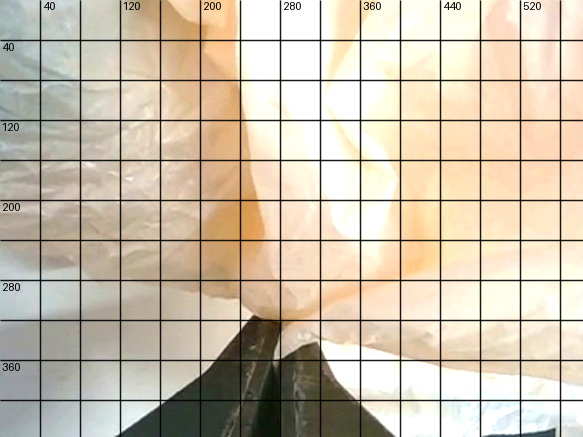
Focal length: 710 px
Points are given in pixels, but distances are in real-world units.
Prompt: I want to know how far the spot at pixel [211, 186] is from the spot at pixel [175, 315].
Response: around 2.4 inches

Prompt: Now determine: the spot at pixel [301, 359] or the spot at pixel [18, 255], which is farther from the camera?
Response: the spot at pixel [18, 255]

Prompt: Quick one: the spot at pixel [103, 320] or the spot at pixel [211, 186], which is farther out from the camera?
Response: the spot at pixel [103, 320]

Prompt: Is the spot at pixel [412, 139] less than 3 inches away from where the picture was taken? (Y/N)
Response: N

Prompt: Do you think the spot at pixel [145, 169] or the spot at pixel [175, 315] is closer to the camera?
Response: the spot at pixel [145, 169]

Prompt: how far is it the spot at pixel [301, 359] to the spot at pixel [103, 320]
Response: around 2.6 inches

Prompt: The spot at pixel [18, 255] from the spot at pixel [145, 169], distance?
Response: around 1.6 inches

